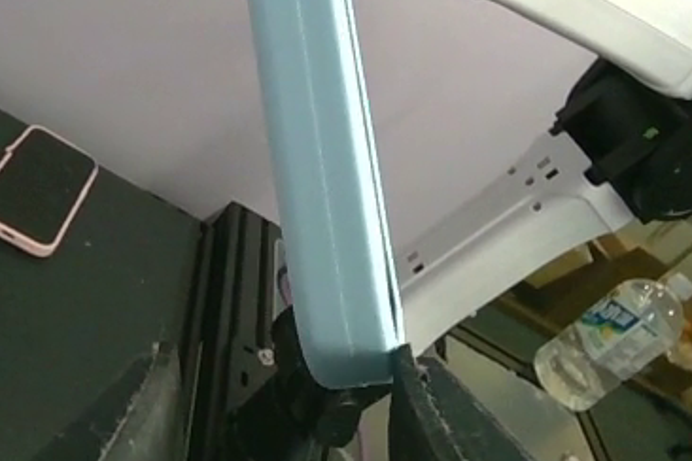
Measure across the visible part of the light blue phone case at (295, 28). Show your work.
Physical size ≈ 1.2 cm
Edge pixels: (254, 35), (353, 19)
Apparent size = √((353 − 254)² + (35 − 19)²) = 100 px
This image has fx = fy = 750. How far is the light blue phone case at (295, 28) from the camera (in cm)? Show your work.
Distance from the camera = focal length × physical size / apparent size = 750 × 1.2 / 100 = 9.0 cm
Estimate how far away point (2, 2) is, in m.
0.727
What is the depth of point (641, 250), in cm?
273.8
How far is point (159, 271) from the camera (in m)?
0.676
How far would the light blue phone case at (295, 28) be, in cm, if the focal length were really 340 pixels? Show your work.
Distance from the camera = focal length × physical size / apparent size = 340 × 1.2 / 100 = 4.1 cm
